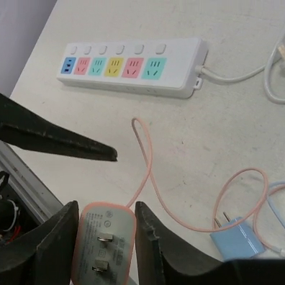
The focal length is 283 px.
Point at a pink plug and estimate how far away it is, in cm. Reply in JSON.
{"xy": [104, 248], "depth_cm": 12.8}
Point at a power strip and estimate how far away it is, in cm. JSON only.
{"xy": [132, 66], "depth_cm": 44.6}
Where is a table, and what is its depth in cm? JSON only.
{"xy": [211, 130], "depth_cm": 37.5}
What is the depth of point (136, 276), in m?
0.401
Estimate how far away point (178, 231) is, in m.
0.375
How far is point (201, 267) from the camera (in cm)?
6.7
